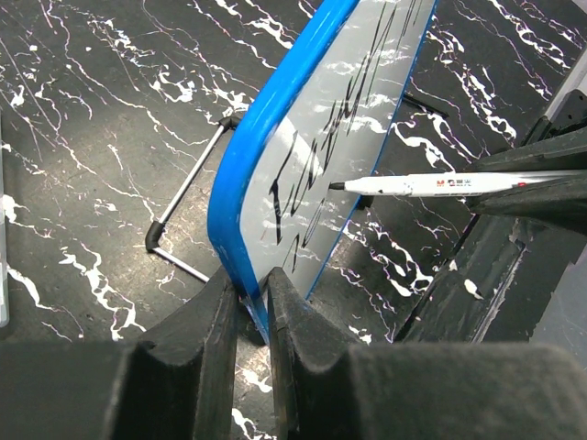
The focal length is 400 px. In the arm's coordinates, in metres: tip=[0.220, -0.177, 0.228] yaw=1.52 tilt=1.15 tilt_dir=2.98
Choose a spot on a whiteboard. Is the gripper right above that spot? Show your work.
Whiteboard: at (309, 137)
Where the gripper would land: (251, 271)
Gap right in the image ~ 0.004 m
Gap up in the image ~ 0.028 m
Image right, in the arm's axes = (cos(yaw), sin(yaw)) = (cos(1.52), sin(1.52)) = (0.051, 0.999)
Image up, in the arm's axes = (-sin(yaw), cos(yaw)) = (-0.999, 0.051)
Move = gap right * image right + gap up * image up = 0.004 * (0.051, 0.999) + 0.028 * (-0.999, 0.051) = (-0.028, 0.005) m
Goal = tip + move = (0.220, -0.177) + (-0.028, 0.005) = (0.192, -0.172) m
Distance to move = sqrt((-0.028)**2 + 0.005**2) = 0.028 m
Lined up (within 0.02 m)? 0.028 >= 0.02, so no
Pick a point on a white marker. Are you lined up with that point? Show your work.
White marker: at (449, 183)
Where the gripper would land: (251, 271)
Gap right in the image ~ 0.088 m
Gap up in the image ~ 0.041 m
Image right, in the arm's axes = (cos(yaw), sin(yaw)) = (cos(1.52), sin(1.52)) = (0.051, 0.999)
Image up, in the arm's axes = (-sin(yaw), cos(yaw)) = (-0.999, 0.051)
Move = gap right * image right + gap up * image up = 0.088 * (0.051, 0.999) + 0.041 * (-0.999, 0.051) = (-0.036, 0.090) m
Goal = tip + move = (0.220, -0.177) + (-0.036, 0.090) = (0.184, -0.087) m
Distance to move = sqrt((-0.036)**2 + 0.090**2) = 0.097 m
Lined up (within 0.02 m)? 0.097 >= 0.02, so no
